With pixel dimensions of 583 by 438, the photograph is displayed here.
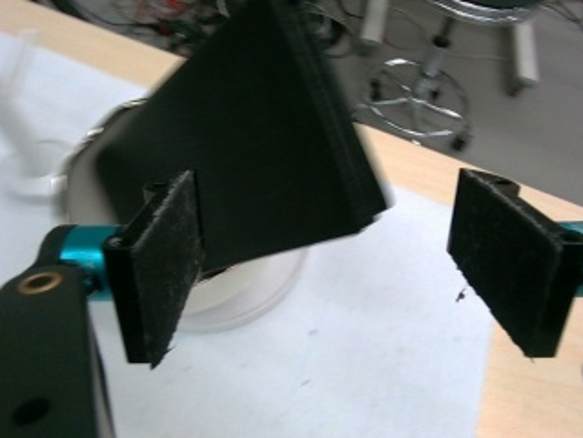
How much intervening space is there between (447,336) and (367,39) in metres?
1.277

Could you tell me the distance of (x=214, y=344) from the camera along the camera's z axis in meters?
0.276

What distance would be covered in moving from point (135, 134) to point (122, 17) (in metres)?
1.350

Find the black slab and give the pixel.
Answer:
(255, 137)

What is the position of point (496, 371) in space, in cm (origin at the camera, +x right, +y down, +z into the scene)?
(14.7, 10.9, 28.1)

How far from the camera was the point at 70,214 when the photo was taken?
0.234 m

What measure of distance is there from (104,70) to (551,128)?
1.336 meters

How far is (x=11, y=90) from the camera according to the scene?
1.229 ft

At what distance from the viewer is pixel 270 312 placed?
29.1 centimetres

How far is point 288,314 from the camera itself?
0.956 feet

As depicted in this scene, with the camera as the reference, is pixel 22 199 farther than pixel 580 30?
No

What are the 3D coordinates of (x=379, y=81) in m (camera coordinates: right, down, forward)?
(0.289, -0.449, 1.289)

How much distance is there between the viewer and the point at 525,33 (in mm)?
1429

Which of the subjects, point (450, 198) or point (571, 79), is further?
point (571, 79)

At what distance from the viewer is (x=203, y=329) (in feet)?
0.892

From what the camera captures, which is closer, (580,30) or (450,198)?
(450,198)

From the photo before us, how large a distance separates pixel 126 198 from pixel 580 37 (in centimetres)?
190.4

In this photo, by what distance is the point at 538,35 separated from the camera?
59.33 inches
